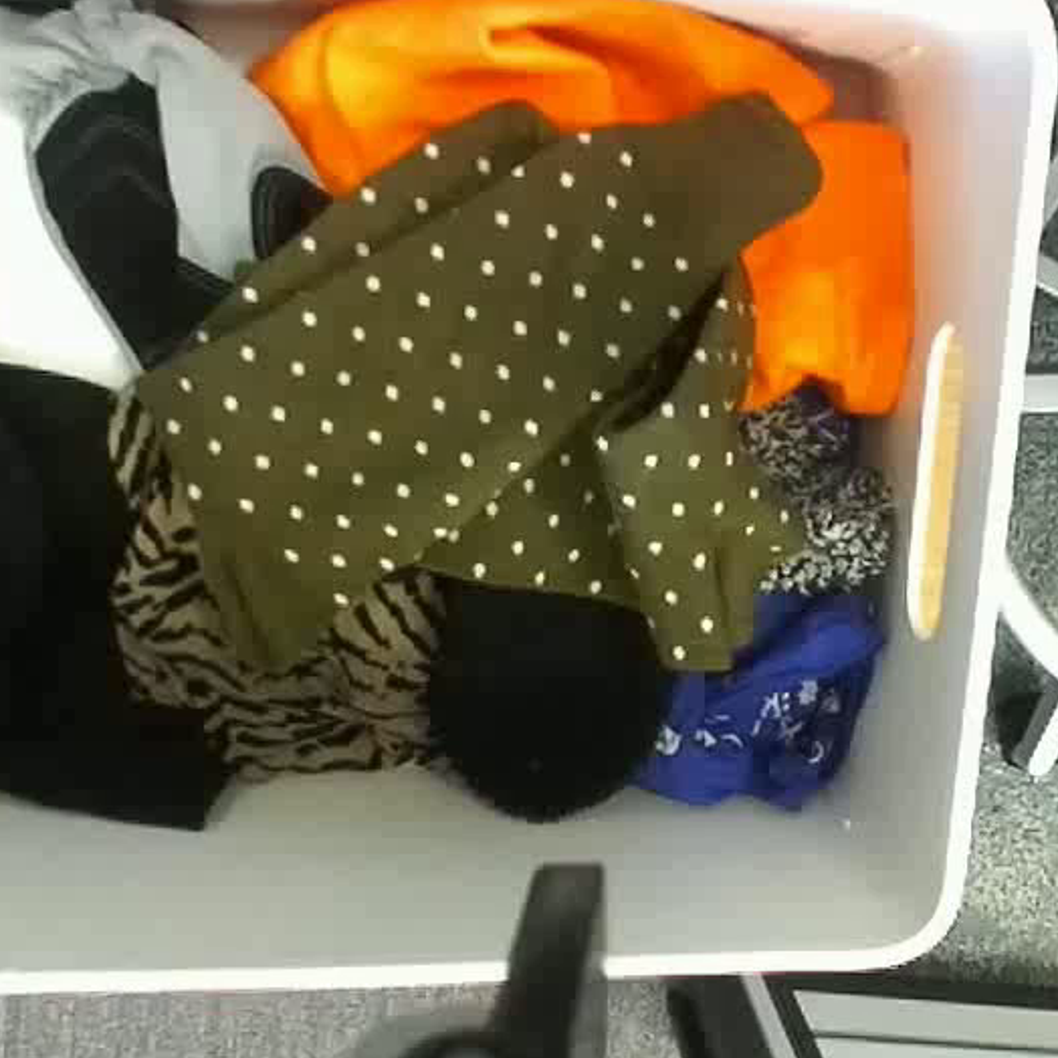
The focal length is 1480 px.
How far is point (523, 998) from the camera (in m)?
0.13
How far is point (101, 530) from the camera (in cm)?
50.4
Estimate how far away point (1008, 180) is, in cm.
40.6
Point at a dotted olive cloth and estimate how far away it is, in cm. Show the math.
Position in the image: (455, 388)
Endpoints: (142, 380), (744, 383)
Size in pixels = √((744 - 142)² + (383 - 380)²) = 602 px
Real size ≈ 17.9 cm
Distance from the camera = focal length × real size / size in pixels = 1480 × 17.9 / 602 = 44.0 cm
